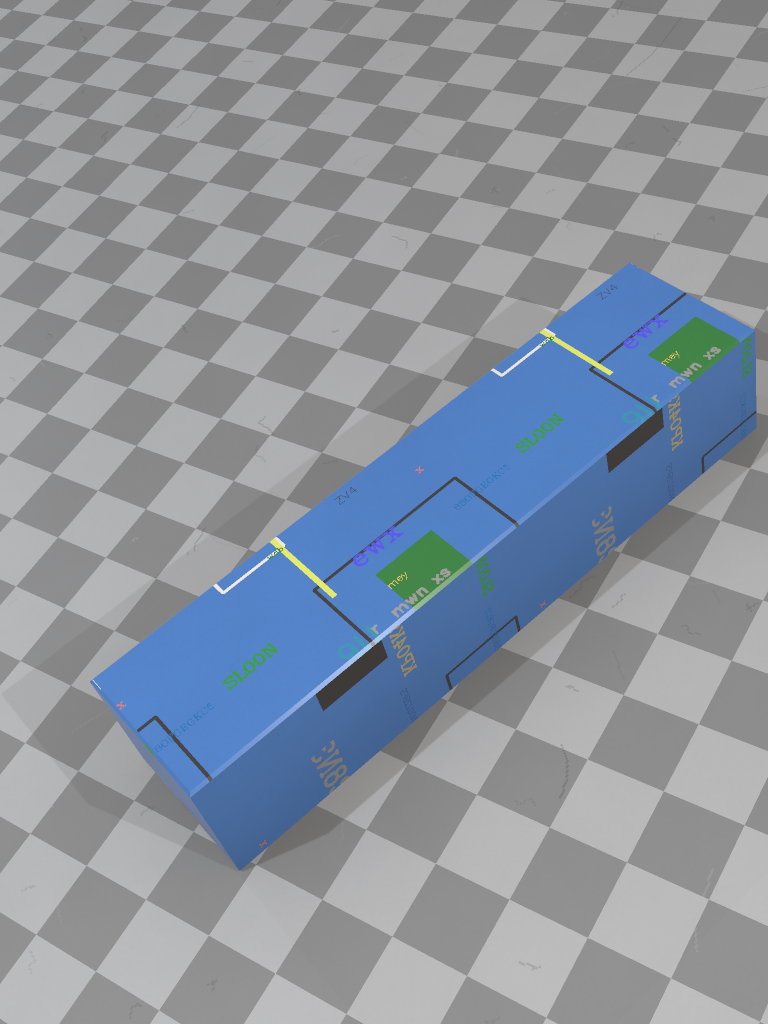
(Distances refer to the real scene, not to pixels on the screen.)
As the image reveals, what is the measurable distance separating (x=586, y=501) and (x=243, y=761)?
4.26 inches

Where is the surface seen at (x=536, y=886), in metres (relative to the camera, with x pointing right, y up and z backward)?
(0.035, -0.086, -0.314)

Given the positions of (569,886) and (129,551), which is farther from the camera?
(129,551)

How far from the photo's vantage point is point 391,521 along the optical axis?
0.34 m

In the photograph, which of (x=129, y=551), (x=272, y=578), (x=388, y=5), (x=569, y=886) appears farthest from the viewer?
(x=388, y=5)

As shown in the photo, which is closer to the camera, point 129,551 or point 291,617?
point 291,617

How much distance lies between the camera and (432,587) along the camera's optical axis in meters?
0.33

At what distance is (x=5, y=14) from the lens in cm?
63.8

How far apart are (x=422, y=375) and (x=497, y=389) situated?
0.227 feet

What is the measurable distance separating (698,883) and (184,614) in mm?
136

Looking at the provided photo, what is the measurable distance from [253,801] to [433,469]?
0.09 meters

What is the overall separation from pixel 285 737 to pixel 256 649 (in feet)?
0.07

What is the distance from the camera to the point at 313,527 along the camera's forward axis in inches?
13.58

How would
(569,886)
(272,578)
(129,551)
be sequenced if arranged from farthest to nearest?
(129,551) > (272,578) > (569,886)

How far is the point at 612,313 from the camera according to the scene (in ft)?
1.22

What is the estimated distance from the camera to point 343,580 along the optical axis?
33.2 centimetres

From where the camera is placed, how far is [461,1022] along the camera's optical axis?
298 mm

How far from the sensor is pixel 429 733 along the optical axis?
13.61 inches

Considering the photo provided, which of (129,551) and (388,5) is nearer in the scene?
(129,551)

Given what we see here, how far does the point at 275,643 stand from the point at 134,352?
17.4 centimetres

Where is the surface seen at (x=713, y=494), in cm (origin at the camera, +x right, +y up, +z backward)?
(9.0, 0.5, -37.4)

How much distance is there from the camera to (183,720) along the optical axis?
31.6 centimetres

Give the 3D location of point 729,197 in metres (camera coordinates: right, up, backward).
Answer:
(0.113, 0.103, -0.450)
